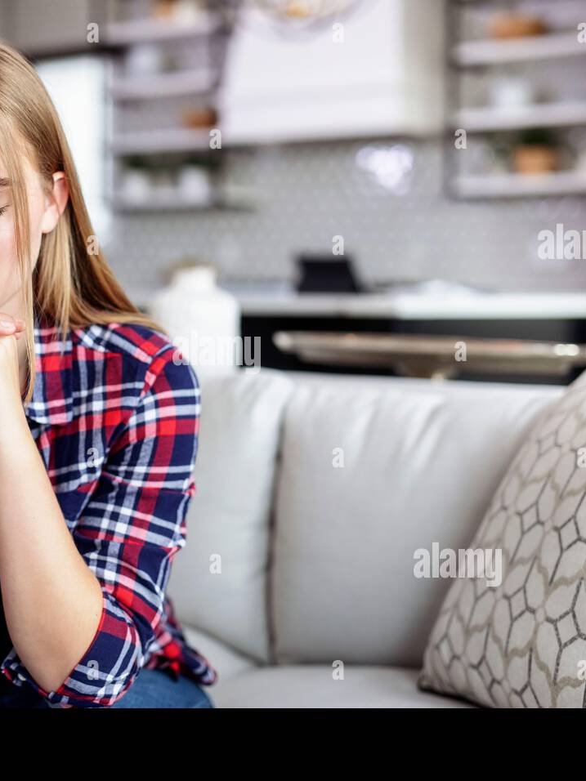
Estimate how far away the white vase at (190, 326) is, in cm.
212.9
